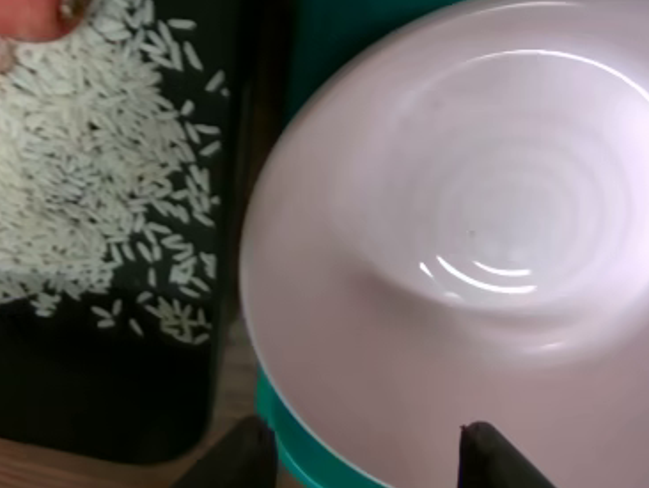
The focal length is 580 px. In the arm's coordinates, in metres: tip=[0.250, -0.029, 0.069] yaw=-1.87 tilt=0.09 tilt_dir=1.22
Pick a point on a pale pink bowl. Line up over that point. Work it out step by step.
Pale pink bowl: at (566, 247)
Where the gripper would land: (390, 250)
Error right in the image ≈ 0.047 m
Error up in the image ≈ 0.003 m
Image right, in the arm's axes = (cos(yaw), sin(yaw)) = (cos(-1.87), sin(-1.87)) = (-0.295, -0.956)
Image up, in the arm's axes = (-sin(yaw), cos(yaw)) = (0.956, -0.295)
Move = error right × image right + error up × image up = 0.047 × (-0.295, -0.956) + 0.003 × (0.956, -0.295) = (-0.011, -0.046) m
Target = tip + move = (0.250, -0.029) + (-0.011, -0.046) = (0.239, -0.075) m
Length of the move = √((-0.011)² + (-0.046)²) = 0.047 m
Lined up to begin with (within 0.02 m)? 0.047 ≥ 0.02, so no
